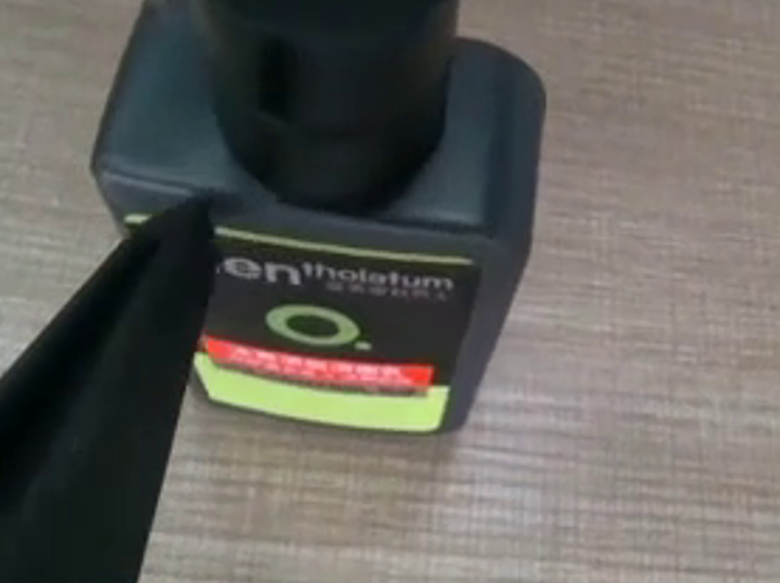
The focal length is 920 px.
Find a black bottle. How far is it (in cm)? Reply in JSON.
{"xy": [311, 105], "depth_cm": 10.4}
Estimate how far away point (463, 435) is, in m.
0.217
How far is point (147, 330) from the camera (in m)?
0.096
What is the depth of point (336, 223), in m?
0.124
